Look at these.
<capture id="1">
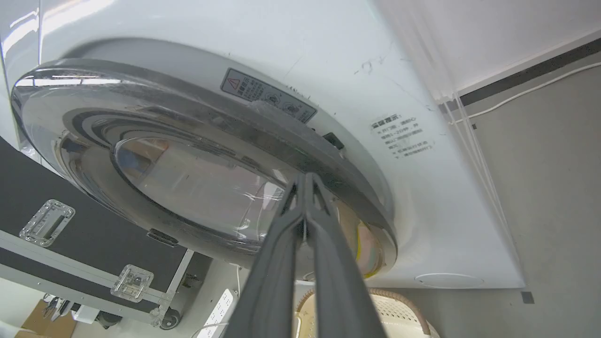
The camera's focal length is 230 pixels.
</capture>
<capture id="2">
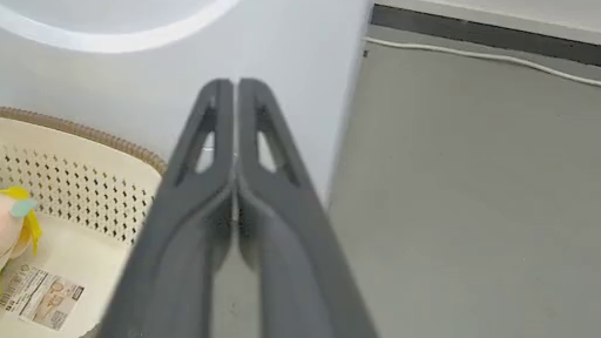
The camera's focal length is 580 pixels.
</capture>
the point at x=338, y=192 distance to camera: 79.4 centimeters
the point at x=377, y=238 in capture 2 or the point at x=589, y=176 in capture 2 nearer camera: The point at x=377, y=238 in capture 2
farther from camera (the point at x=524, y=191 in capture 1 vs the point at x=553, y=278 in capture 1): The point at x=524, y=191 in capture 1
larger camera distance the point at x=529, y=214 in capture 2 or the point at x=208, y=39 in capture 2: The point at x=529, y=214 in capture 2
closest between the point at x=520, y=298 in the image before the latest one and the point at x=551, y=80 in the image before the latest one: The point at x=520, y=298 in the image before the latest one
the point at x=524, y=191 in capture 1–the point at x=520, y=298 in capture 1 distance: 22.7 centimeters
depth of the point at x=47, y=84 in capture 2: 60.0 centimeters
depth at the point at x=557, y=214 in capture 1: 42.4 centimeters
